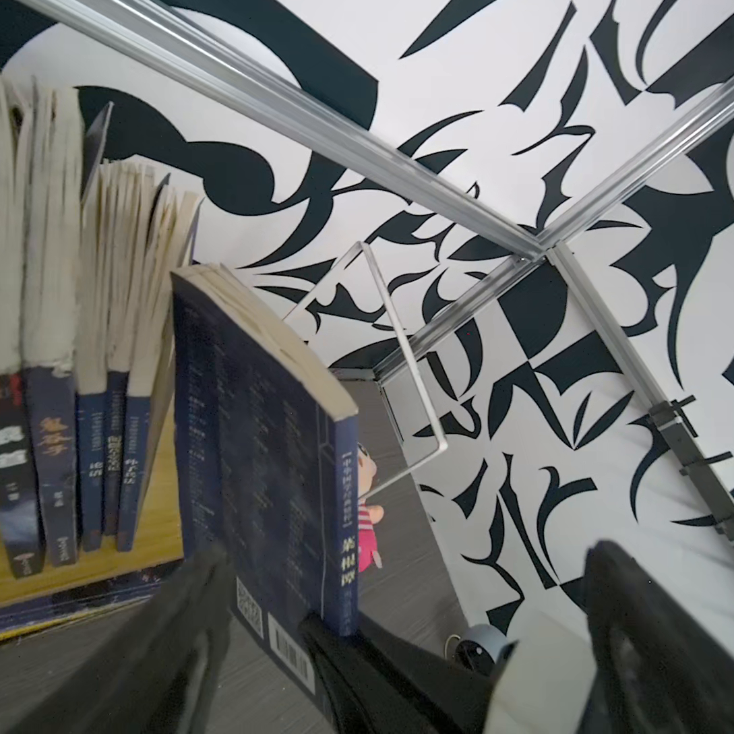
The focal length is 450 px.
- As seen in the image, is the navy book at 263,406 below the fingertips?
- No.
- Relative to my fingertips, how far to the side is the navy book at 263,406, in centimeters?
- My estimate is 5.0 cm to the left.
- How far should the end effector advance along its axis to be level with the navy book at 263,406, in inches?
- Approximately 3.0 in.
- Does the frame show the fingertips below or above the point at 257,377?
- The fingertips appear below the point at 257,377 in the frame.
